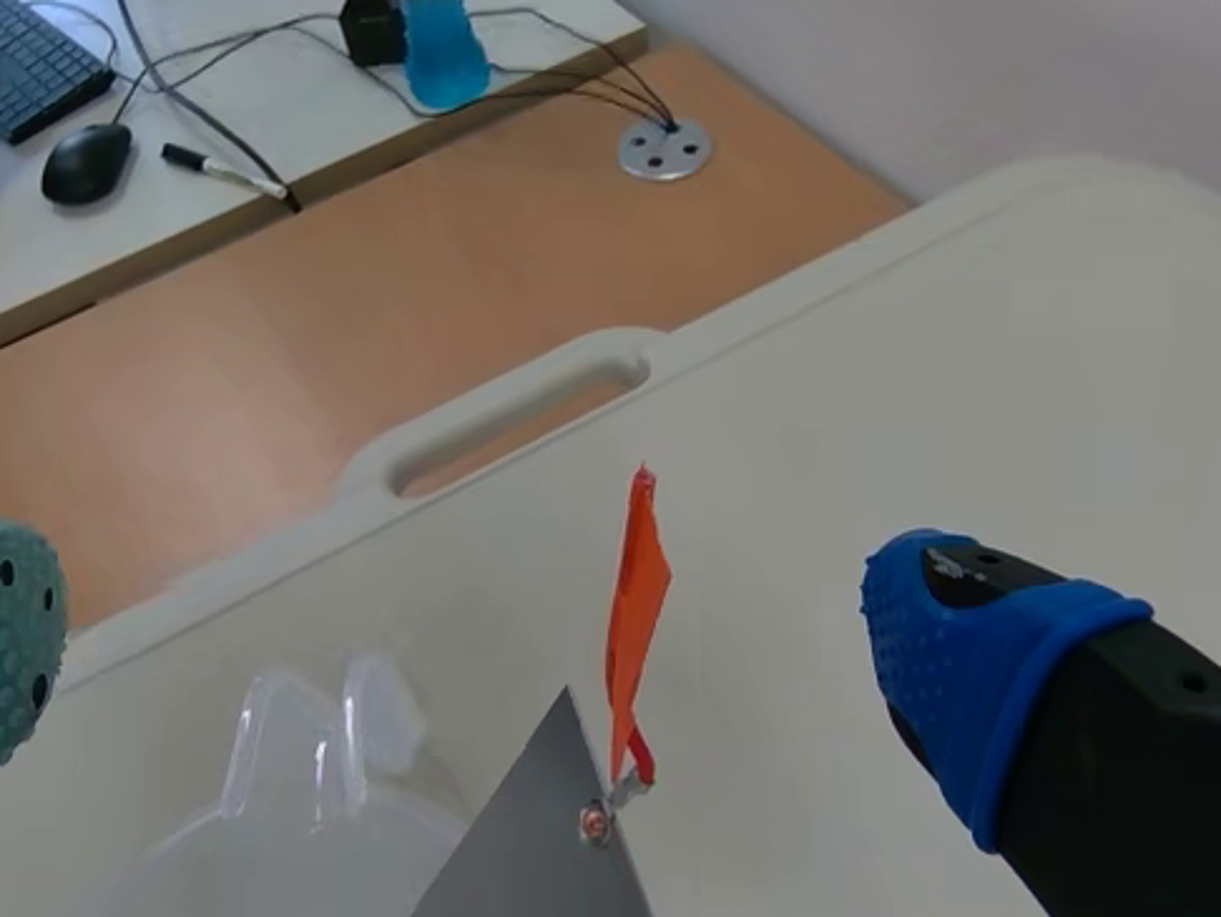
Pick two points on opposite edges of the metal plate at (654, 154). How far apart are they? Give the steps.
Real size ≈ 7.2 cm
Edges: (619, 150), (712, 150)
Size in the image = 712 - 619 = 93 px
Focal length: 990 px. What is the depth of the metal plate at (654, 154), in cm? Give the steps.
Distance = focal length * real size / size in the image = 990 * 7.2 / 93 = 76.6 cm
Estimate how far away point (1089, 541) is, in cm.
29.0
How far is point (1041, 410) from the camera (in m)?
0.318
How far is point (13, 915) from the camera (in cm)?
26.9
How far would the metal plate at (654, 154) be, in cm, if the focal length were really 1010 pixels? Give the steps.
Distance = focal length * real size / size in the image = 1010 * 7.2 / 93 = 78.2 cm
